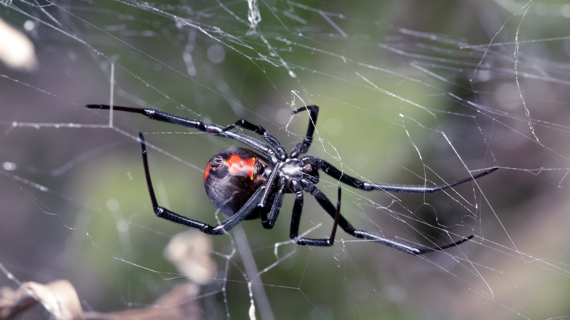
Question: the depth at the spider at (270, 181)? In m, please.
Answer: 0.033m

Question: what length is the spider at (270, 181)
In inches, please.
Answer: 1.5in

